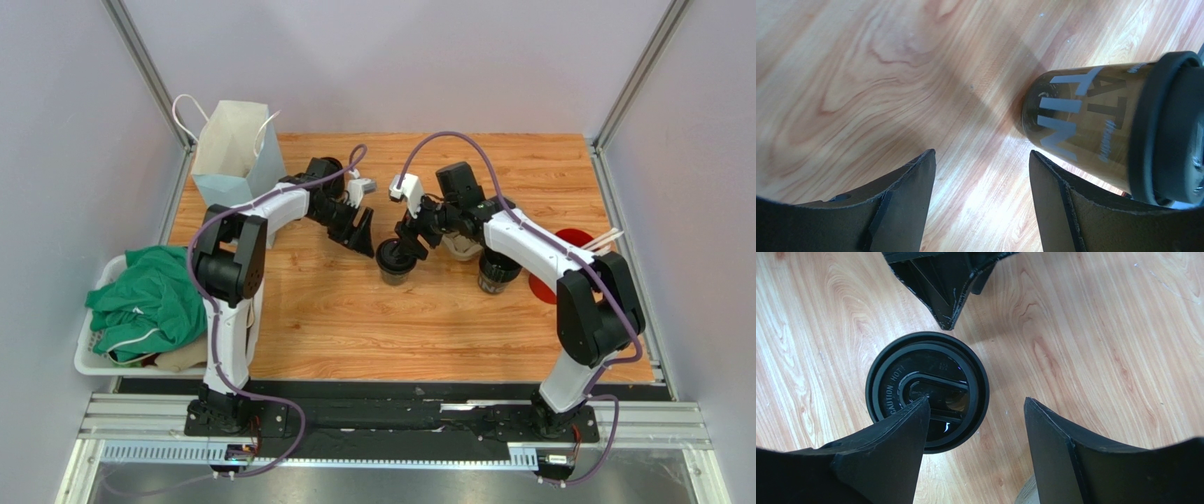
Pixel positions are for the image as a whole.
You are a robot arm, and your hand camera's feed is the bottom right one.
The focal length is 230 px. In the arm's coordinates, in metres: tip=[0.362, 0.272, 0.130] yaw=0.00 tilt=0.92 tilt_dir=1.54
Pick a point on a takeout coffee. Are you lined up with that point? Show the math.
Takeout coffee: at (926, 372)
Going straight down, the gripper lands at: (976, 403)
Error right in the image ≈ -0.032 m
Error up in the image ≈ 0.020 m
Image right, in the arm's axes = (cos(yaw), sin(yaw)) = (cos(0.00), sin(0.00)) = (1.000, 0.000)
Image up, in the arm's axes = (-sin(yaw), cos(yaw)) = (0.000, 1.000)
Move = error right * image right + error up * image up = -0.032 * (1.000, 0.000) + 0.020 * (0.000, 1.000) = (-0.032, 0.020) m
New position = tip + move = (0.362, 0.272) + (-0.032, 0.020) = (0.330, 0.292) m
Distance to move = sqrt((-0.032)^2 + 0.020^2) = 0.038 m
Lined up (within 0.02 m)? 0.038 >= 0.02, so no
